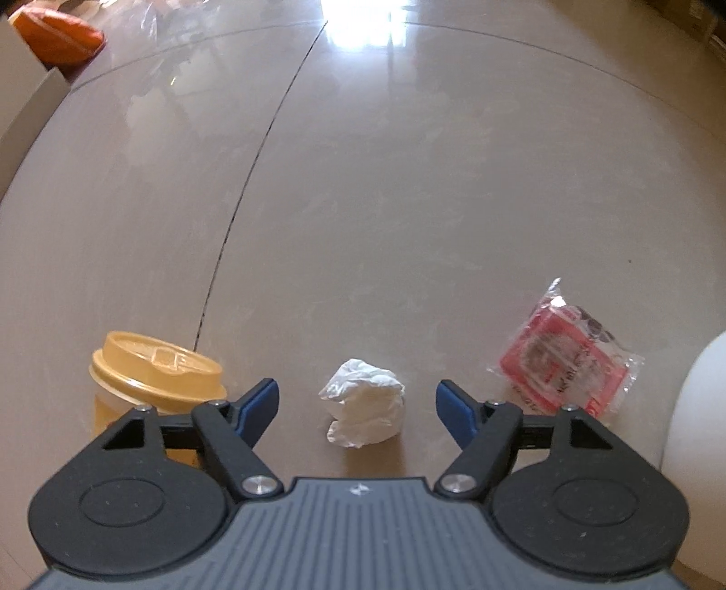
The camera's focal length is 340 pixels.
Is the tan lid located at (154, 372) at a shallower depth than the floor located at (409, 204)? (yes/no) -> yes
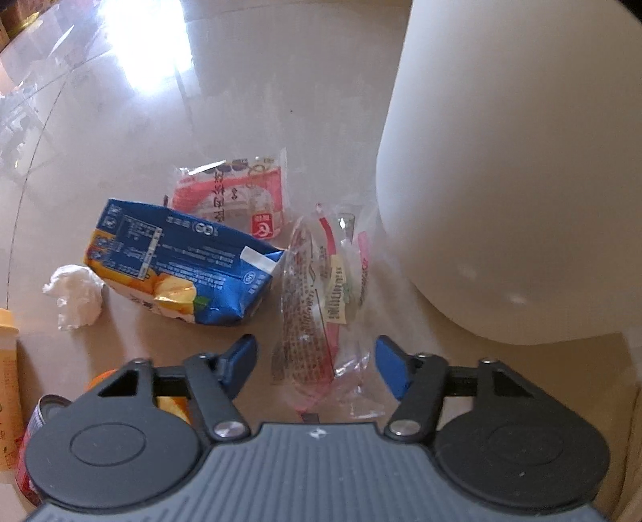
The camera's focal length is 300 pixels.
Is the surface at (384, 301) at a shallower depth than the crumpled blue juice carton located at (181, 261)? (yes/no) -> no
